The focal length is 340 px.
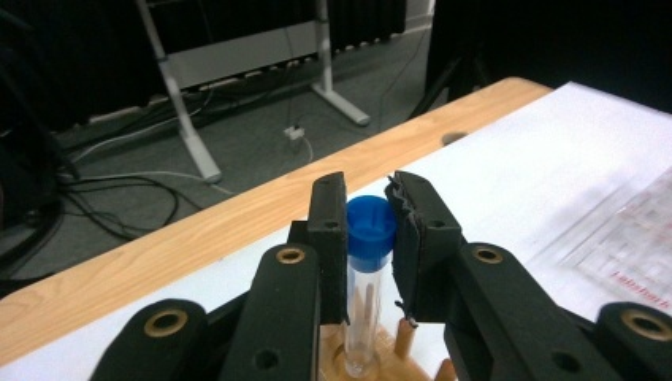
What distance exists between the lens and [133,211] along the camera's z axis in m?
1.287

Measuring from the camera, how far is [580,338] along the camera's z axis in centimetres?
4.9

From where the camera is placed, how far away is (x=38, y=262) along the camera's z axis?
1.124 m

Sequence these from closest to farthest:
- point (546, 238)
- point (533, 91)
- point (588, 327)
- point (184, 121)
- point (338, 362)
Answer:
point (588, 327)
point (338, 362)
point (546, 238)
point (533, 91)
point (184, 121)

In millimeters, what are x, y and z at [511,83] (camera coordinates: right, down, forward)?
(314, -190, 608)

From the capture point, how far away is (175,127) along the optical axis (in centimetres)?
172.2

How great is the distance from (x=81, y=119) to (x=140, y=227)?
0.919 m

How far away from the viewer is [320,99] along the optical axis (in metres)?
1.876

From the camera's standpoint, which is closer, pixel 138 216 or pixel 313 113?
pixel 138 216

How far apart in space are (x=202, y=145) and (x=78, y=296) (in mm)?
1290

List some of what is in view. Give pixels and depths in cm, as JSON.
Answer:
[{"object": "blue screw cap", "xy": [370, 238], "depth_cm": 8.7}]

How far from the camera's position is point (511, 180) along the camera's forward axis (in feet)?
1.271

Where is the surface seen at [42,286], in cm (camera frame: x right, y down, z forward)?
(-28.4, 9.3, 33.1)

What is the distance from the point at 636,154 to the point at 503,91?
231 mm

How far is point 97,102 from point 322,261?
2.101 meters

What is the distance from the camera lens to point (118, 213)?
1.281m

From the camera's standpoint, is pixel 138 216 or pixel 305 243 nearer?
pixel 305 243

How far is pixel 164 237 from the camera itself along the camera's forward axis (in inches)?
14.61
